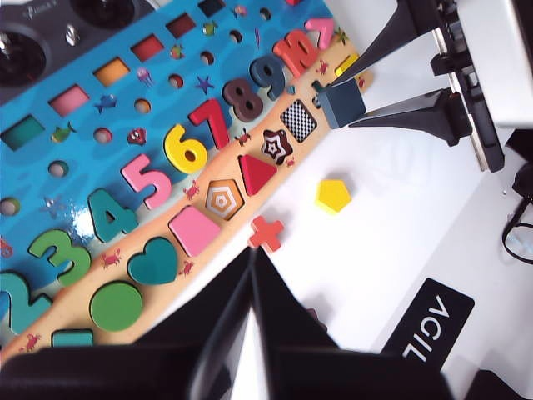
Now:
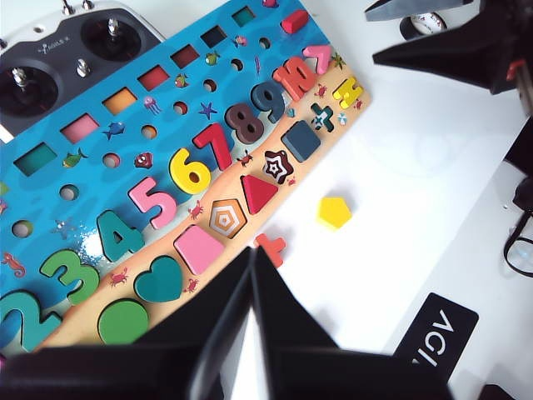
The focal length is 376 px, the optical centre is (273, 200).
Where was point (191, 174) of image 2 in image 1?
[187, 152]
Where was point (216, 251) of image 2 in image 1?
[212, 233]
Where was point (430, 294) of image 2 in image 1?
[427, 279]
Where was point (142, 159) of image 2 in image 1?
[136, 135]
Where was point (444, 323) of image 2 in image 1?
[440, 309]
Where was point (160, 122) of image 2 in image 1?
[154, 95]
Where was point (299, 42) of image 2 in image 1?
[301, 14]
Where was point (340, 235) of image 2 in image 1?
[339, 218]
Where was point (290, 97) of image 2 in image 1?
[290, 73]
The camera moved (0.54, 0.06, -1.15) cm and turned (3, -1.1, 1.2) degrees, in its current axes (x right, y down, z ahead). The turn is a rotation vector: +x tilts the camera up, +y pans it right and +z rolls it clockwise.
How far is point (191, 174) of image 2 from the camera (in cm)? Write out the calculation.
Match in image 1: (187, 152)
Lens distortion: small
Corrected for the turn = (187, 152) rotated by (-3, 1.1, -1.2) degrees = (194, 174)
Parallax in x = 194 - 191 = 3 px, too small to triangulate
Depth by eye ≈ 32.3 cm
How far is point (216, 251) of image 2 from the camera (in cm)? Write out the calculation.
Match in image 1: (212, 233)
Lens distortion: small
Corrected for the turn = (212, 233) rotated by (-3, 1.1, -1.2) degrees = (220, 254)
Parallax in x = 220 - 216 = 4 px, too small to triangulate
Depth by eye ≈ 31.8 cm
